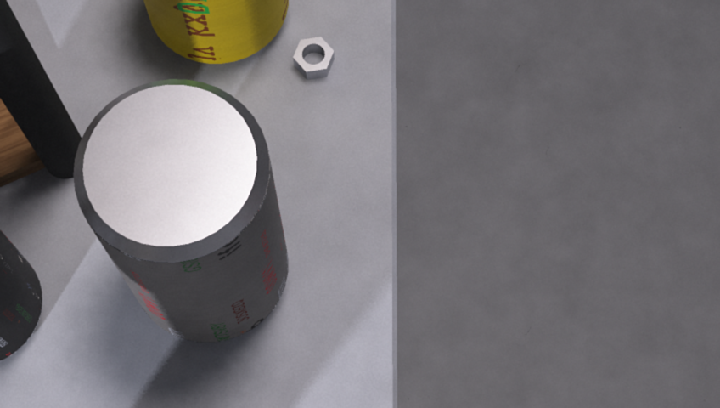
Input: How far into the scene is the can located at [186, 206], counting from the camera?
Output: 16.1 in
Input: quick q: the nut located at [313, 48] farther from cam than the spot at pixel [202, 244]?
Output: yep
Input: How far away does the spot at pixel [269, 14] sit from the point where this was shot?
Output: 21.2 in
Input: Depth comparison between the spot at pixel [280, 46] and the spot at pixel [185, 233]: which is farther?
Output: the spot at pixel [280, 46]
